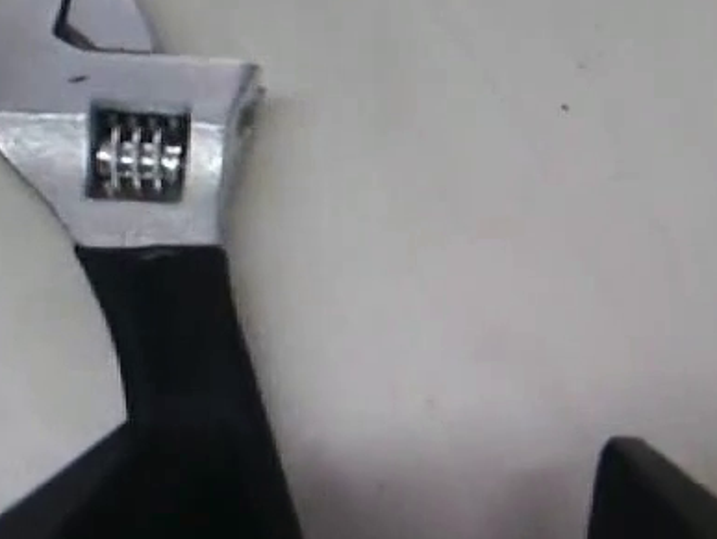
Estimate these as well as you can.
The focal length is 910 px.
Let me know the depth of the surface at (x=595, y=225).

155 mm, roughly.

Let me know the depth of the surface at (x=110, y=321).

137 mm, roughly.

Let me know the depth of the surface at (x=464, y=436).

146 mm, roughly.

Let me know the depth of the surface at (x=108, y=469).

100 mm, roughly.

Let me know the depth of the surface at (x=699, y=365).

150 mm, roughly.

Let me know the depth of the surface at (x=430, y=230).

154 mm, roughly.

